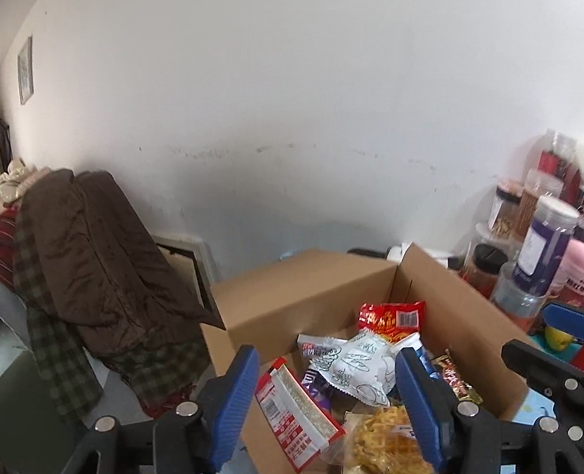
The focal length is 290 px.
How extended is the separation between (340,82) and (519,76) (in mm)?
308

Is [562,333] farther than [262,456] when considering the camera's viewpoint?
Yes

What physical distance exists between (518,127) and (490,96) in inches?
2.74

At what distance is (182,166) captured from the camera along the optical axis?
722 millimetres

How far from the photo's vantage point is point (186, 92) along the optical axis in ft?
1.99

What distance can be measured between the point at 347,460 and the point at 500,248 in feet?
1.26

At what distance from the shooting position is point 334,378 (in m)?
0.25

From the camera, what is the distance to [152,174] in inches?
31.03

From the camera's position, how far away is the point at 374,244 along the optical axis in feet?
1.94

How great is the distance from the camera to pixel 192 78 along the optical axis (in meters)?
0.58

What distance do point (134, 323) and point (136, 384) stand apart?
15.1 cm

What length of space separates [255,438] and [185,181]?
0.69 m

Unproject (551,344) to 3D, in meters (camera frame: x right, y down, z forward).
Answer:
(0.397, 0.153, 0.295)

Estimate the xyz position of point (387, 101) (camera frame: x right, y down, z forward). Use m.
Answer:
(0.155, -0.237, 0.443)

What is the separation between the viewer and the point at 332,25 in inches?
16.30

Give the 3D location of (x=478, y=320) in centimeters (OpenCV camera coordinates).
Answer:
(19.7, 8.4, 25.6)

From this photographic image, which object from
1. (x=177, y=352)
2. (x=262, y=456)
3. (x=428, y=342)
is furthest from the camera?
(x=177, y=352)

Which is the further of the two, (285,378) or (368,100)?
(368,100)

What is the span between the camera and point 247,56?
1.663ft

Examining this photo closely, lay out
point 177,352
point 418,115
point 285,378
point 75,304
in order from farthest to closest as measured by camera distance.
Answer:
point 177,352
point 75,304
point 418,115
point 285,378

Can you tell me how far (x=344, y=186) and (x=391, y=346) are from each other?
0.36 metres

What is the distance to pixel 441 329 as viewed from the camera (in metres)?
0.31

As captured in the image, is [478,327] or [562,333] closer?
[478,327]
